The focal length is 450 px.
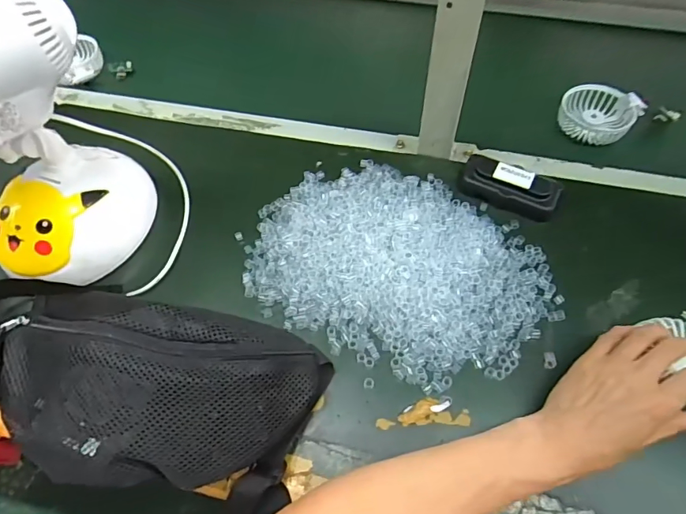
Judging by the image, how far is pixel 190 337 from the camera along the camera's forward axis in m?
0.37

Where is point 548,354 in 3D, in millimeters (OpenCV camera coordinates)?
(189, 90, 418)

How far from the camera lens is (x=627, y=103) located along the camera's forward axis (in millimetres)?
597

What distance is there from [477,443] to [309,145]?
1.283 ft

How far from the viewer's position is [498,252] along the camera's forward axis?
18.34 inches

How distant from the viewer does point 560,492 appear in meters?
0.36

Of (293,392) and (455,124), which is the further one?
(455,124)

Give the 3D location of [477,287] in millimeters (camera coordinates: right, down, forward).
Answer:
(133, 30, 447)

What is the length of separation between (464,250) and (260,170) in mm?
260

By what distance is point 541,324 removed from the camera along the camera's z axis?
0.43 meters

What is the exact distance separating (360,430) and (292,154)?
0.34 metres

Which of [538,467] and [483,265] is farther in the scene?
[483,265]

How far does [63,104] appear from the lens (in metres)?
0.64

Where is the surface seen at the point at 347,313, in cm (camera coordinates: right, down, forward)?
(0.5, 5.5, 44.1)

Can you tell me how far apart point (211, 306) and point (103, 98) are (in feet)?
1.30

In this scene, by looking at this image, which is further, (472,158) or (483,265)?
(472,158)

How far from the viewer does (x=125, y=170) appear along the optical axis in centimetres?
51.1

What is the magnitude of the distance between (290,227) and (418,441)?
24.8 centimetres

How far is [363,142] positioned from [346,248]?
0.620ft

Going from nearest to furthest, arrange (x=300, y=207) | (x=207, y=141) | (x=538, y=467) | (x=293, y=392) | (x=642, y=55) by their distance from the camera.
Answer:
1. (x=538, y=467)
2. (x=293, y=392)
3. (x=300, y=207)
4. (x=207, y=141)
5. (x=642, y=55)

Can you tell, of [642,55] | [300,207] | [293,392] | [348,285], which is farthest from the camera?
[642,55]

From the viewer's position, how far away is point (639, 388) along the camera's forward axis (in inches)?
13.29

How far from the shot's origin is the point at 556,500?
1.182 ft
